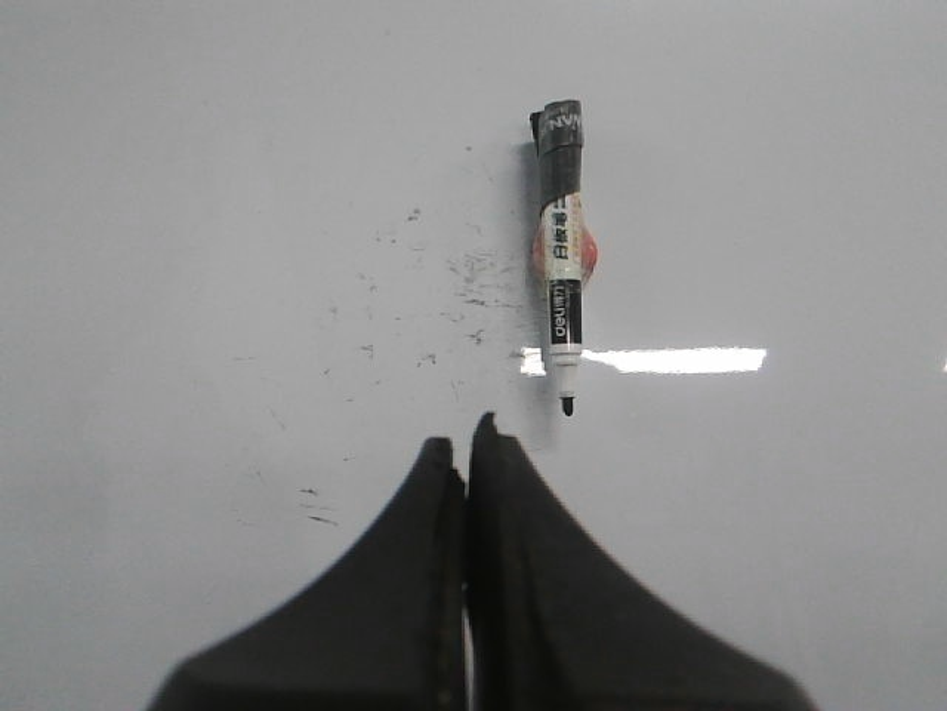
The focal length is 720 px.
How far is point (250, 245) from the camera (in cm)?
34.0
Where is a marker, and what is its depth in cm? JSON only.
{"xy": [564, 251], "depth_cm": 31.1}
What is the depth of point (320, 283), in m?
0.338
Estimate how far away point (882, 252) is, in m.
0.337
